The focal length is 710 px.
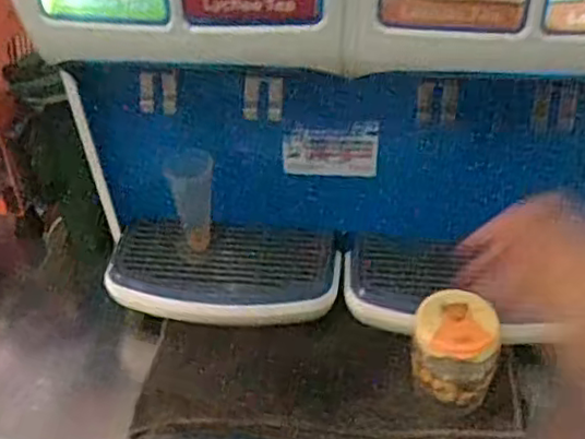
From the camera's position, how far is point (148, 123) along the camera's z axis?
728mm

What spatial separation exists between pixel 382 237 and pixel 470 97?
0.678ft

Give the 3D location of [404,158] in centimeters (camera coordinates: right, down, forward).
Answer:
(11.7, -6.4, 75.5)

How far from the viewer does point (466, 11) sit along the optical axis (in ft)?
1.756

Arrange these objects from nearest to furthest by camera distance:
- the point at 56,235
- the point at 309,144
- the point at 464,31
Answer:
the point at 464,31 < the point at 309,144 < the point at 56,235

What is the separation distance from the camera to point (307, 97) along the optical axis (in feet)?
2.267

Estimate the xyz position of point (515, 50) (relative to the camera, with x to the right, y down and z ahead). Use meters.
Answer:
(0.171, -0.130, 0.550)

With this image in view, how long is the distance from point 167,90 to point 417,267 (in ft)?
1.172

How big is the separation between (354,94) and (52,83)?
0.337 metres

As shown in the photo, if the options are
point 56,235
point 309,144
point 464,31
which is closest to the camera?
point 464,31

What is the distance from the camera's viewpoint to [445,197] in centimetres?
78.5

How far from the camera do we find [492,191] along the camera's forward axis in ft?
2.531

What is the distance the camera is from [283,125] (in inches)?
28.51

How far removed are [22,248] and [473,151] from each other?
55.9 centimetres

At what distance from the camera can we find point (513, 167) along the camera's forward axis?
2.460 ft

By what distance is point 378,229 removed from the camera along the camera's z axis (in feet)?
2.691

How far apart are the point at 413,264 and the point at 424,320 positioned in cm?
17.0

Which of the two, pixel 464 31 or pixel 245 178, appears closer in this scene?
pixel 464 31

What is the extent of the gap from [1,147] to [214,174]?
0.269 metres

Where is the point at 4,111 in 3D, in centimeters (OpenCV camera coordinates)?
(-32.7, -12.2, 79.8)

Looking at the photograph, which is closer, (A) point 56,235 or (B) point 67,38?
(B) point 67,38

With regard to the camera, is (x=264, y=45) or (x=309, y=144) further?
(x=309, y=144)

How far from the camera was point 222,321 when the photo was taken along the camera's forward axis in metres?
0.787
